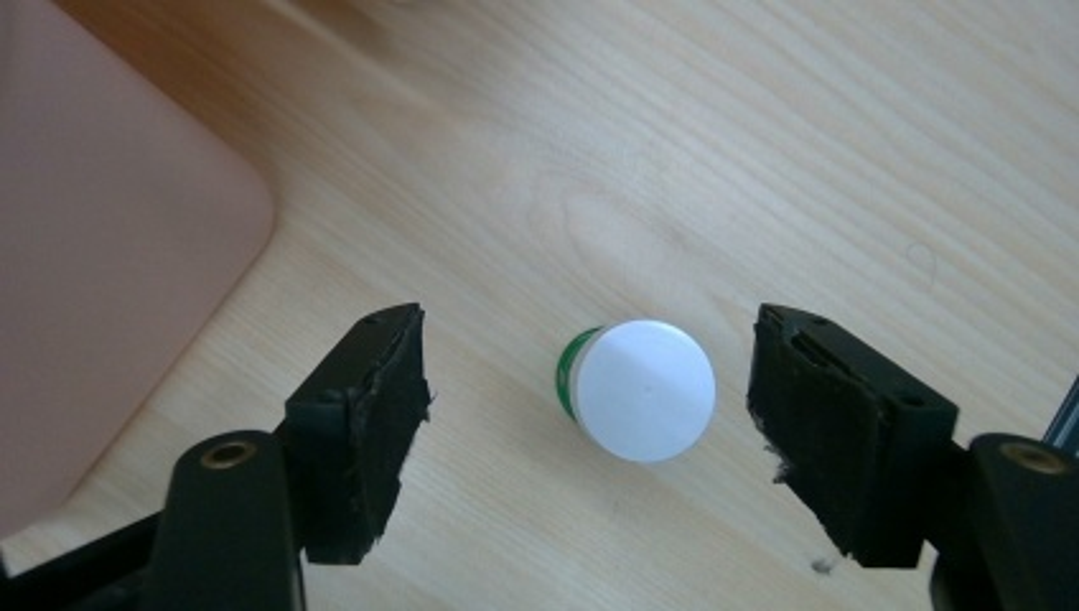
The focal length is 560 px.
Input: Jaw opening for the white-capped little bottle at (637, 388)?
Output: 0.040 m
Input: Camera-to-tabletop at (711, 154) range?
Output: 0.218 m
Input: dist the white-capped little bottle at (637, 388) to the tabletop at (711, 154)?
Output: 0.113 m
